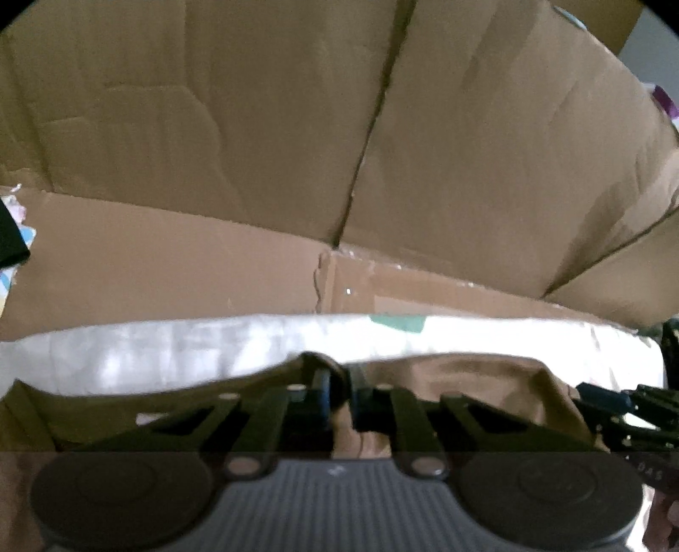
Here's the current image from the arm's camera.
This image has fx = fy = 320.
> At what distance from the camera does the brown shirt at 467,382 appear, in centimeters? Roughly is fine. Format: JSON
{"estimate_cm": 18}
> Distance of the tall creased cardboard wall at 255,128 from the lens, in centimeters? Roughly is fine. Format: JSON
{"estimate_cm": 16}
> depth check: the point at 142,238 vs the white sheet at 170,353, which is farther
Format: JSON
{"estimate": "point at 142,238"}
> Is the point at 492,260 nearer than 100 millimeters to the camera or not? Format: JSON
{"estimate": false}
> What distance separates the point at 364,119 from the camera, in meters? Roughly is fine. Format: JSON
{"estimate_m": 0.15}
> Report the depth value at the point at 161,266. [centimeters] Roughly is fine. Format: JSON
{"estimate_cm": 20}
